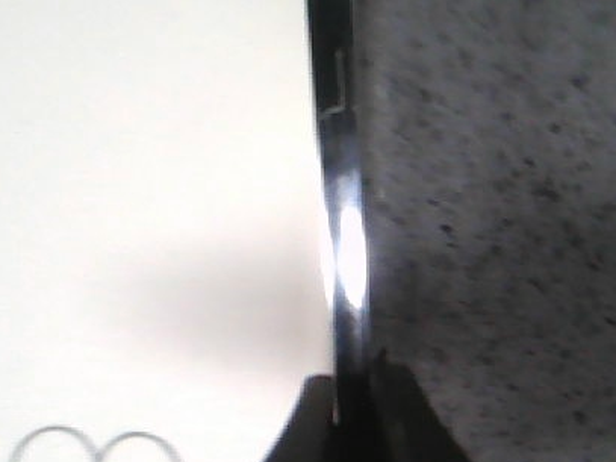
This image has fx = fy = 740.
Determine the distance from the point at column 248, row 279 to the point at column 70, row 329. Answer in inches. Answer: About 1.9 in
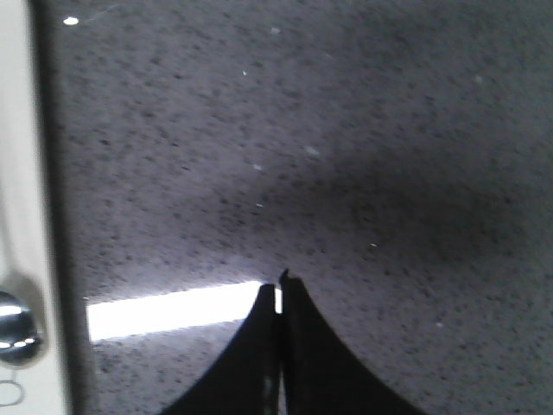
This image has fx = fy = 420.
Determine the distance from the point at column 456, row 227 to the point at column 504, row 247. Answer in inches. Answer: About 1.0 in
